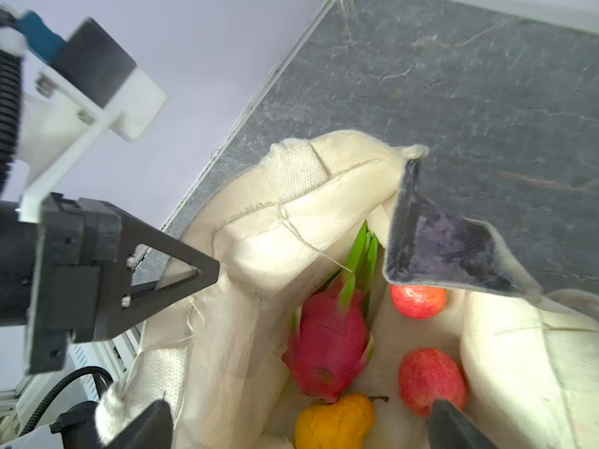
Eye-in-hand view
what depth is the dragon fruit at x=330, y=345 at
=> 307mm
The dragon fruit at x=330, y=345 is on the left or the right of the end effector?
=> right
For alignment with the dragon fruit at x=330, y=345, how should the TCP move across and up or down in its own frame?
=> 35mm right / 136mm down
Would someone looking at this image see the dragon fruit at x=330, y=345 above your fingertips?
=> yes
